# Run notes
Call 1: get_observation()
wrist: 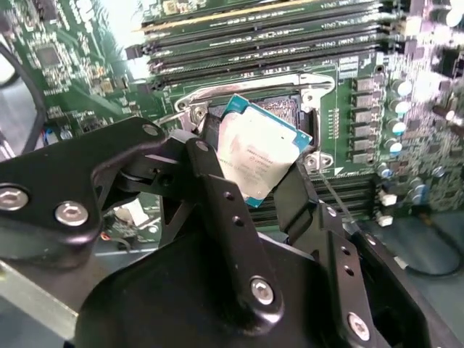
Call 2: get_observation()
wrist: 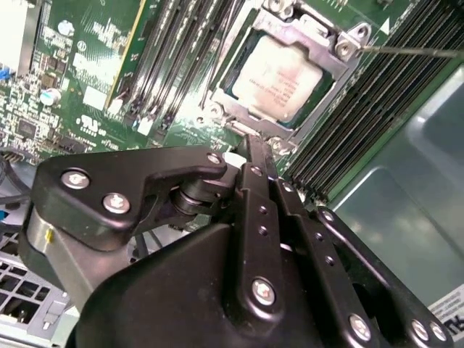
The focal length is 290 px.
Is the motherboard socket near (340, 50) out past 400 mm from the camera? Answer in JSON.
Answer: {"result": false}
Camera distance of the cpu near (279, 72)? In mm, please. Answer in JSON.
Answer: {"result_mm": 169}
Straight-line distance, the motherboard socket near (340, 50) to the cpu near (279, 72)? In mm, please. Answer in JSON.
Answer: {"result_mm": 37}
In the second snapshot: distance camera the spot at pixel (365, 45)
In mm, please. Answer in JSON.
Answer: {"result_mm": 166}
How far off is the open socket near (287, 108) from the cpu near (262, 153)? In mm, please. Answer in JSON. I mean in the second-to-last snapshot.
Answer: {"result_mm": 53}
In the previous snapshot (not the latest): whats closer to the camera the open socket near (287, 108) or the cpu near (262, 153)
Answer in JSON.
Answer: {"result": "cpu"}
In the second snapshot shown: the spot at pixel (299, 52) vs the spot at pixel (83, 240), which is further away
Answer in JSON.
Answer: {"result": "spot at pixel (299, 52)"}
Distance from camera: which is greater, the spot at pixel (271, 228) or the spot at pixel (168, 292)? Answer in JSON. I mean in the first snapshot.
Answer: {"result": "spot at pixel (271, 228)"}
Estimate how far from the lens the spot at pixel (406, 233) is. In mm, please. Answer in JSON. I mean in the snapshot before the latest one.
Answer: {"result_mm": 222}
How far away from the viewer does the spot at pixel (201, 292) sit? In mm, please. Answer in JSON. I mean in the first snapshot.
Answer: {"result_mm": 66}
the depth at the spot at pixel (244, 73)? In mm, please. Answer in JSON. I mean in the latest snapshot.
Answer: {"result_mm": 169}
